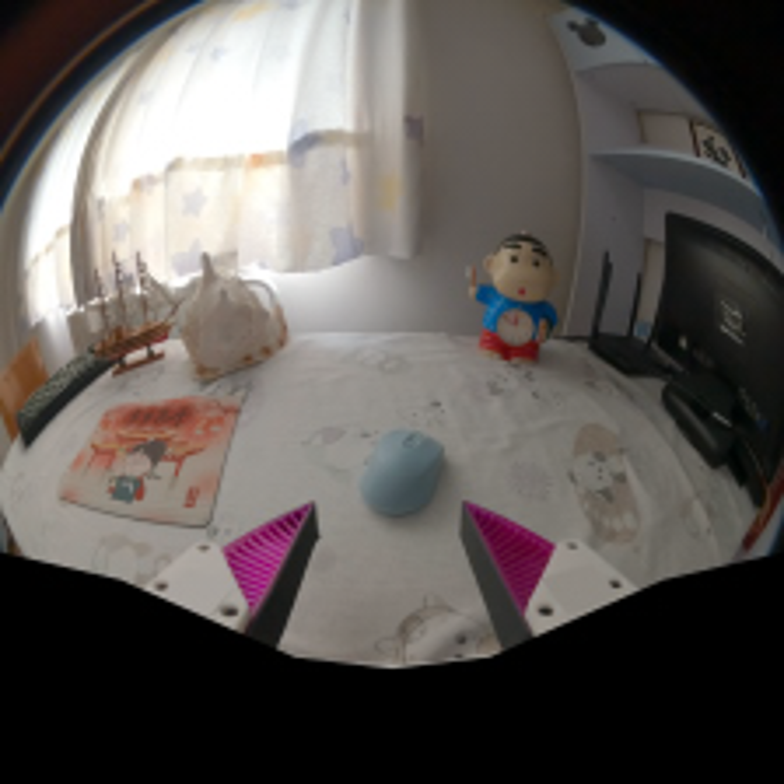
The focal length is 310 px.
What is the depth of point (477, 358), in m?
0.505
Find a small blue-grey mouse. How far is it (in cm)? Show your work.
Pixel: (404, 470)
Edge pixels: (373, 461), (437, 489)
Span in the image = √((437 − 373)² + (489 − 461)²) = 70 px
True span ≈ 6.1 cm
Distance from the camera = focal length × true span / span in the image = 310 × 6.1 / 70 = 27.0 cm
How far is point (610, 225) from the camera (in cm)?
60.7
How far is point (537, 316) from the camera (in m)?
0.451
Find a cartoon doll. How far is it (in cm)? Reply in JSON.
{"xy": [519, 316], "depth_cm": 45.8}
